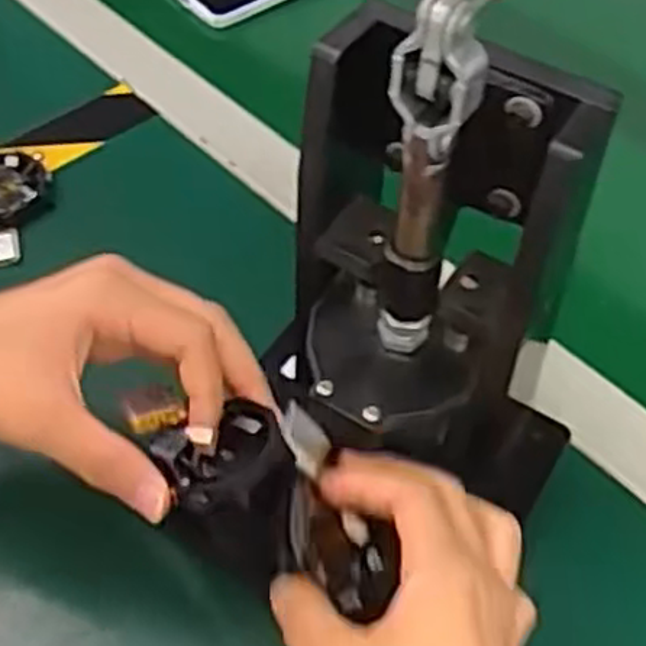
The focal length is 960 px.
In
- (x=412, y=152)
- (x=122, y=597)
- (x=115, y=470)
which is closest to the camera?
(x=412, y=152)

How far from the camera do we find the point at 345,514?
368 mm

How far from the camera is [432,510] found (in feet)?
1.134

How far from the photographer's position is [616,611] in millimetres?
404

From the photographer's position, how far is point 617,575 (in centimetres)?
41.1

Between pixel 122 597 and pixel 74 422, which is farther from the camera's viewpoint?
pixel 122 597

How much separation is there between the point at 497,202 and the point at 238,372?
123 mm

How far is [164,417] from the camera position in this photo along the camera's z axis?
0.370 metres

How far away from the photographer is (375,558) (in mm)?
381

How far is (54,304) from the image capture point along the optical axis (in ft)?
1.182

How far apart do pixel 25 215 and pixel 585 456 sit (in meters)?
0.316

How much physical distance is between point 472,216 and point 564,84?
2.58 inches

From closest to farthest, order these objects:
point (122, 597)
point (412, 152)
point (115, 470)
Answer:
1. point (412, 152)
2. point (115, 470)
3. point (122, 597)

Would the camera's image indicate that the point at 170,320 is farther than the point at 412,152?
Yes

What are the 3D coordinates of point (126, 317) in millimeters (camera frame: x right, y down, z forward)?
(-72, -3, 359)

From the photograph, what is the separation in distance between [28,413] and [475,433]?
0.622ft

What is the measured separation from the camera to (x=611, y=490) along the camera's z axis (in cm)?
43.5

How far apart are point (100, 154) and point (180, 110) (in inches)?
2.30

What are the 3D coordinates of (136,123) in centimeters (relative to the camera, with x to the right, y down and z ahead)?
(-11.4, -12.3, 58.1)

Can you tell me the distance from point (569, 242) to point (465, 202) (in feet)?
0.135

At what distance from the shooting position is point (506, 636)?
315 millimetres

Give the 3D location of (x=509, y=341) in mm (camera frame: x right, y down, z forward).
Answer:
(68, 6, 348)
